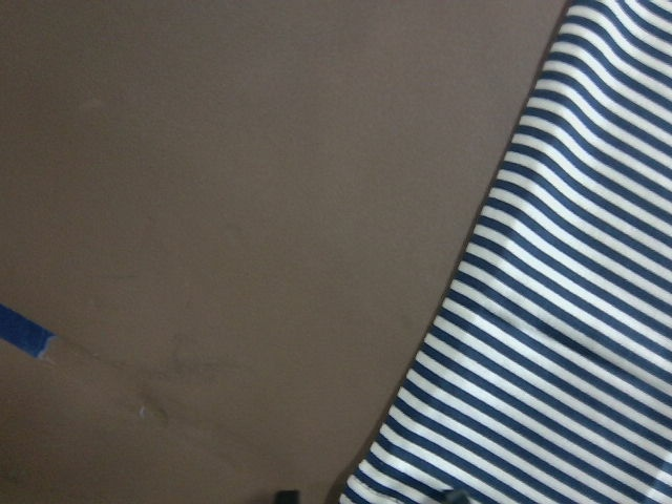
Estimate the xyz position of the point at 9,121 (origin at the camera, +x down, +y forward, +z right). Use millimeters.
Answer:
(-45, 164, -110)

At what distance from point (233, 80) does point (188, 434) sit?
11.6 cm

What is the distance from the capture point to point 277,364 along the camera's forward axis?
0.515 feet

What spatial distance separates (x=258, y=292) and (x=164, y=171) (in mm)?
51

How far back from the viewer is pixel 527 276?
15.3cm

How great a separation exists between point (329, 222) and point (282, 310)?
1.26 inches

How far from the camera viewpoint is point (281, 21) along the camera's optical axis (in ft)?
0.52

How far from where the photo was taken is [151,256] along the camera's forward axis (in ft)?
0.53

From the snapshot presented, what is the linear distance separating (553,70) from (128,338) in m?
0.16

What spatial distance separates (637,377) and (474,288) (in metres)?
0.06

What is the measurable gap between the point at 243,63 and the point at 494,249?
101mm

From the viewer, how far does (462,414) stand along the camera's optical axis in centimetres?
15.2

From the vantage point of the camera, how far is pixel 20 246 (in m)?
0.16

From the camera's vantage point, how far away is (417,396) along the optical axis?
15.3cm

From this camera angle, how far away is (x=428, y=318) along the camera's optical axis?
15.6 cm

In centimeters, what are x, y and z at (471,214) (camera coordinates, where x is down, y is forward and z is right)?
(-1.3, 15.6, 4.3)

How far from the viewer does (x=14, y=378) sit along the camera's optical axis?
16.1cm

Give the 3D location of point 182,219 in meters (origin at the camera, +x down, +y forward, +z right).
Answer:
(-0.011, 0.160, -0.051)
